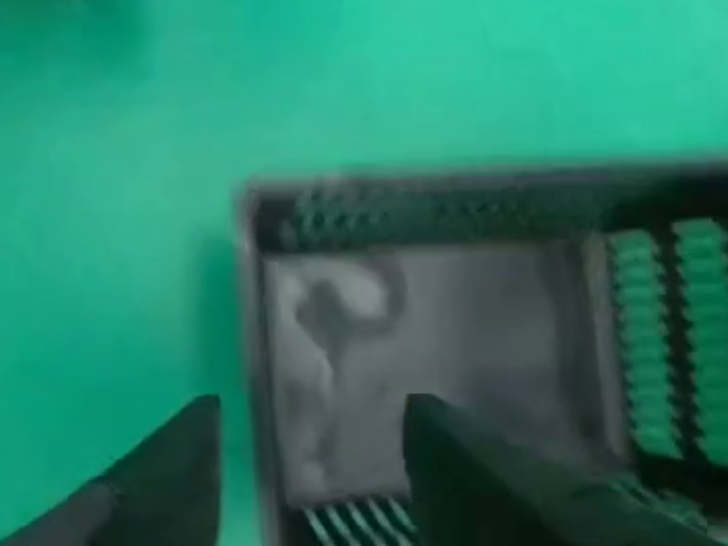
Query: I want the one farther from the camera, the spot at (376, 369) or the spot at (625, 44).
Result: the spot at (625, 44)
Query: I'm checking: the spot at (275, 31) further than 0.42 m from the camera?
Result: no
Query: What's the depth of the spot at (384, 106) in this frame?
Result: about 0.245 m
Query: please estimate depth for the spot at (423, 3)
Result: about 0.253 m
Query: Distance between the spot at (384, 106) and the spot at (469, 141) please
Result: about 0.034 m
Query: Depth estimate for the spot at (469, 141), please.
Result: about 0.253 m
